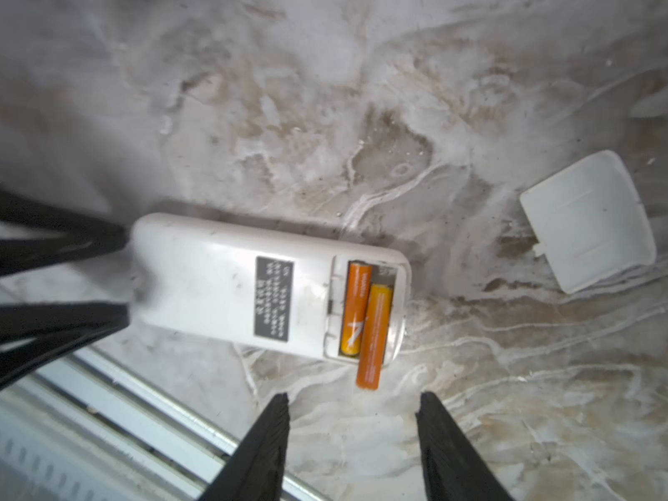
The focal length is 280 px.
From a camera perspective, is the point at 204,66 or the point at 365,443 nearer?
the point at 204,66

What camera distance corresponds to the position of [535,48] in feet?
0.339

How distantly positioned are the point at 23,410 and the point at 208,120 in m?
0.228

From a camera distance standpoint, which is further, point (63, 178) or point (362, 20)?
point (63, 178)

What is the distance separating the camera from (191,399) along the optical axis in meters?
0.179

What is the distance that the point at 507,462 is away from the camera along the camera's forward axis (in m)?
0.146

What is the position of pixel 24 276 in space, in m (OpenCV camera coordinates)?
(-0.184, 0.015, 0.182)

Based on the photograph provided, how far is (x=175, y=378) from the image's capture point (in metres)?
0.177

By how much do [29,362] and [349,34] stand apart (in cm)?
17.8

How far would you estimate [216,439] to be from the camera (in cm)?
18.2

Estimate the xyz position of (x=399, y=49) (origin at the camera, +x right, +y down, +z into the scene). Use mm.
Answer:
(27, -77, 113)

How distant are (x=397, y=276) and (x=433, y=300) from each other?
0.028 m

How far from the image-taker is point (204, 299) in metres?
0.138

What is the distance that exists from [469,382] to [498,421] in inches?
1.04

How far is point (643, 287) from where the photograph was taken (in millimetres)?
114

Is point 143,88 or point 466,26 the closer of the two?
point 466,26

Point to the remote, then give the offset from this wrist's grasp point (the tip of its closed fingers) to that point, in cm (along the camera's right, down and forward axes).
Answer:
[237, 299], offset (-5.0, -2.9, 3.9)

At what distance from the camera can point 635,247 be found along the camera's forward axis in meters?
0.109
